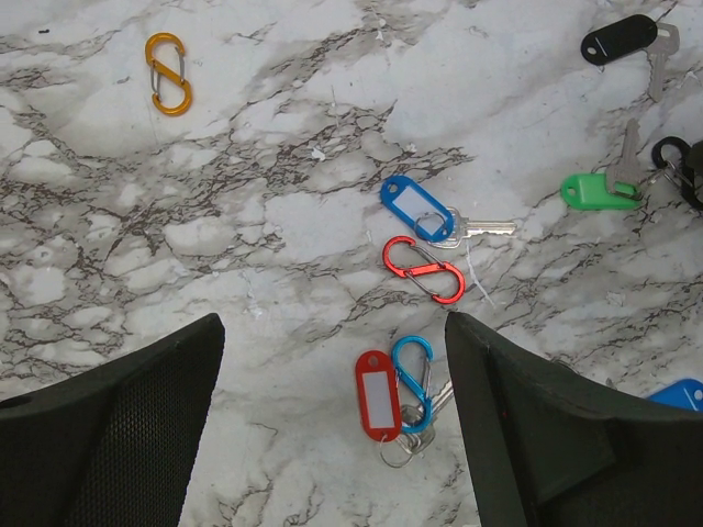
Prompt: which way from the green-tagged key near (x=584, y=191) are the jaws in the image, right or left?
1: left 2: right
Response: 1: left

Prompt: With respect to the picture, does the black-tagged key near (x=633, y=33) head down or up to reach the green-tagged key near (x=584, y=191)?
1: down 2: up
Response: 1: down

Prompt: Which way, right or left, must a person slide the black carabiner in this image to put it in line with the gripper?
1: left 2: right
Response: 1: left

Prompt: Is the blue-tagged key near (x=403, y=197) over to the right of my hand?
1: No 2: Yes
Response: 2: Yes

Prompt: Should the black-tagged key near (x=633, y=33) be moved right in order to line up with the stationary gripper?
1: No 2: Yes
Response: 1: No

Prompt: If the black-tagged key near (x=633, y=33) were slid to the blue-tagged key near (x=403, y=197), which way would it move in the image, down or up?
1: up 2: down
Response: 2: down

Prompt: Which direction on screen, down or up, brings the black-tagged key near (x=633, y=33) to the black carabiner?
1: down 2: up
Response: 1: down

